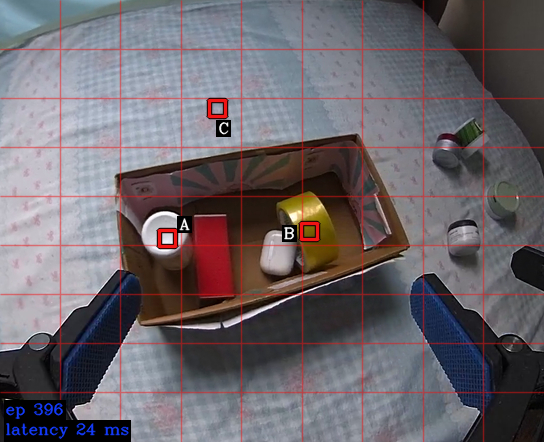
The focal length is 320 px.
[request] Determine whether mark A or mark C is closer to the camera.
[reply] mark A
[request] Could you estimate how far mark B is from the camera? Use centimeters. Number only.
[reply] 36.2
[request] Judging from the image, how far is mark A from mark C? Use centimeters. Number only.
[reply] 27.6
